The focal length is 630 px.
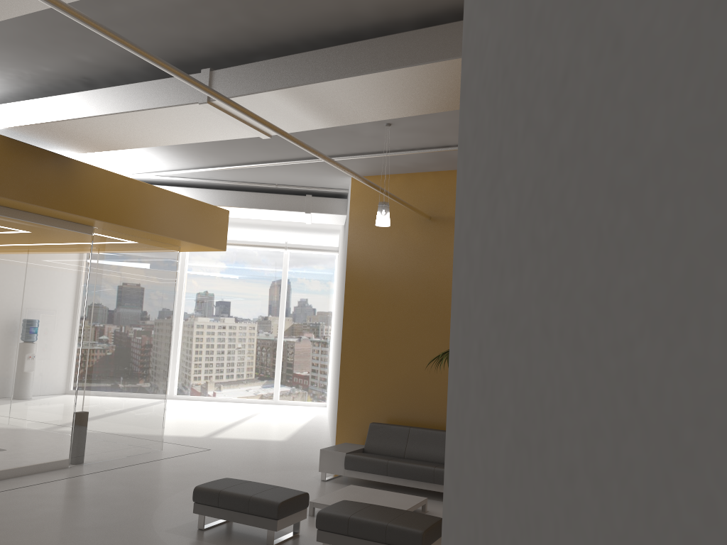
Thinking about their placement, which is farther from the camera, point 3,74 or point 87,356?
point 87,356

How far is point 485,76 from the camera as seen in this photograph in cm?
156

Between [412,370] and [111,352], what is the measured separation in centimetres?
438

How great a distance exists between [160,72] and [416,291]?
15.5 ft

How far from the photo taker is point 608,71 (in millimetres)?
858

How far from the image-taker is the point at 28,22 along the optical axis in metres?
5.46

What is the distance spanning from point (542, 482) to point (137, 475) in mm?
8241

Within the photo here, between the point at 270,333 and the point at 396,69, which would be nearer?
the point at 396,69

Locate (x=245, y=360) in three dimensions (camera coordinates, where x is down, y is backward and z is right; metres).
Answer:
(2.45, -17.56, -3.30)

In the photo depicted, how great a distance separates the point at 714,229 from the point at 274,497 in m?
5.83

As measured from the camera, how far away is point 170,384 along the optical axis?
56.9 feet

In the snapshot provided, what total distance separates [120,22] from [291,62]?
1.49 metres

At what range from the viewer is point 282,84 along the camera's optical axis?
5.41 meters

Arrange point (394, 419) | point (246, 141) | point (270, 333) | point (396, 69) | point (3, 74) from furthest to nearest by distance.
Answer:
1. point (270, 333)
2. point (394, 419)
3. point (246, 141)
4. point (3, 74)
5. point (396, 69)

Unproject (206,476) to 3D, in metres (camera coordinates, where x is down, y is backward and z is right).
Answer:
(2.72, -8.40, -2.09)

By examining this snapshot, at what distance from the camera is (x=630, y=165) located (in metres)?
0.78

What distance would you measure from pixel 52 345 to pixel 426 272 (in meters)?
5.20

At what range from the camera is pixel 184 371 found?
57.1 ft

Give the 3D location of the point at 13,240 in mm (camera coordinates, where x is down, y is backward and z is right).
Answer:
(-388, -7741, -4308)

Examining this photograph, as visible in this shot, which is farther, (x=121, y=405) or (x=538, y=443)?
(x=121, y=405)

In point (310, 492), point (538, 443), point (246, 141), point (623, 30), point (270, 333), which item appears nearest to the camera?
point (623, 30)

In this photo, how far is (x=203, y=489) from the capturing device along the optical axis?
6133mm

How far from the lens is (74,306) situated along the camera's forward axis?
8.55 m
